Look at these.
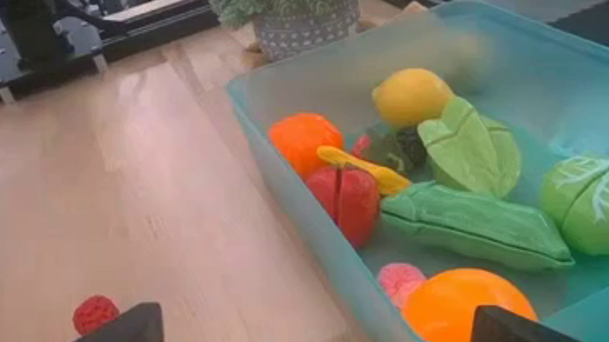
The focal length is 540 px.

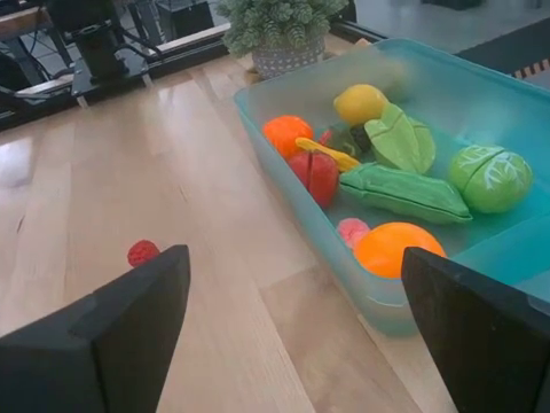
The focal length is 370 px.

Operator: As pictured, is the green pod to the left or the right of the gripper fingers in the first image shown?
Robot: right
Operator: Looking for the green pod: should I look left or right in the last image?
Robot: right
